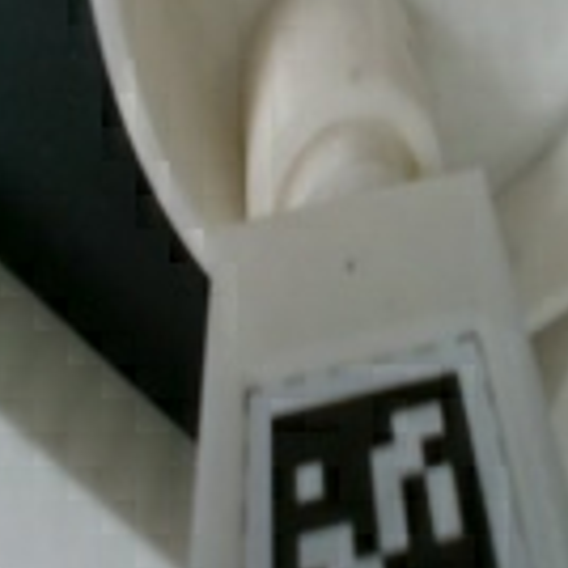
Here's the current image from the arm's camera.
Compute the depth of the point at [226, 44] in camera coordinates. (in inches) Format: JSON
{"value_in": 5}
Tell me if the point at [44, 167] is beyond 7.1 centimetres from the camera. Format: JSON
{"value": true}
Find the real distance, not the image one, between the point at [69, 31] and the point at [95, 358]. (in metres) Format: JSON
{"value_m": 0.04}
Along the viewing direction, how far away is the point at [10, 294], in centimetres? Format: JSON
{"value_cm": 15}
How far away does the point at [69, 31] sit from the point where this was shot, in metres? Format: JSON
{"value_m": 0.14}
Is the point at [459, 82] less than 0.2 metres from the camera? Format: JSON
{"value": true}
